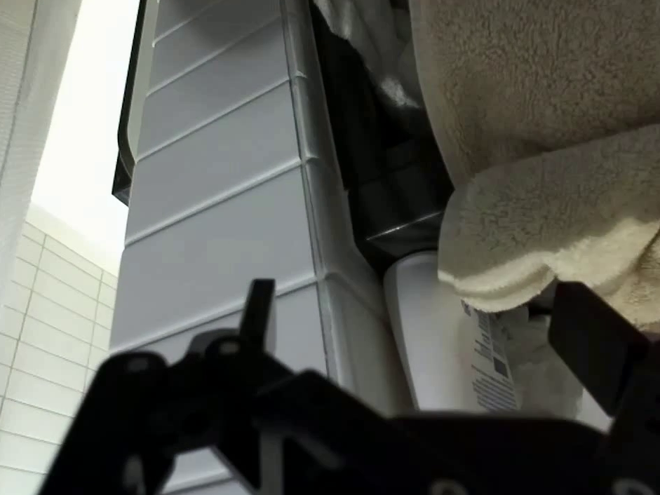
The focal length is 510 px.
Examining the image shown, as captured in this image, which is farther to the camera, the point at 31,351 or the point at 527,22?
the point at 31,351

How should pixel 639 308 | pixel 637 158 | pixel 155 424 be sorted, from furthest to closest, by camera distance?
pixel 639 308, pixel 637 158, pixel 155 424

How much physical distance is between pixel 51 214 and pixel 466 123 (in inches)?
58.42

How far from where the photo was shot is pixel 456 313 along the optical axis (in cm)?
25.9

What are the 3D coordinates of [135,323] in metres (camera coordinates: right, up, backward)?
(-0.105, -0.041, -0.276)

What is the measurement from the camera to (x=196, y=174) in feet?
1.05

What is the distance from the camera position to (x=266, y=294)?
144 mm

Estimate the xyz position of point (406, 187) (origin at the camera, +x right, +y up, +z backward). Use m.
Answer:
(0.041, 0.032, -0.276)

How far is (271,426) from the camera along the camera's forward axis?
0.307 feet

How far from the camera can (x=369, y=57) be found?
1.187 ft

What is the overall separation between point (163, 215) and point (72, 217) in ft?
4.34

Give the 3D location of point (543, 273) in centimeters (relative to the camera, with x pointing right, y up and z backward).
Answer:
(8.7, -1.0, -21.1)

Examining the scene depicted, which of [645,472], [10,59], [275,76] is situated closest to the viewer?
[645,472]

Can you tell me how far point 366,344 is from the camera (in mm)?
235

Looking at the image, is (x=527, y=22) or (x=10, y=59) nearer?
(x=527, y=22)

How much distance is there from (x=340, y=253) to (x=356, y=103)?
0.13 metres

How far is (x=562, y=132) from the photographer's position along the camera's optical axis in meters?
0.21

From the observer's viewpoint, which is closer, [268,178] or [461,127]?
[461,127]

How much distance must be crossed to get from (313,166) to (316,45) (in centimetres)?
13.8

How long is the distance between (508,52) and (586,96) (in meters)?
0.03

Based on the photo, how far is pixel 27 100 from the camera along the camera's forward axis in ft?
2.01

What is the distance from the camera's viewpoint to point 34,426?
120.2cm

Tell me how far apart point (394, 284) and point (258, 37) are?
21.6 centimetres
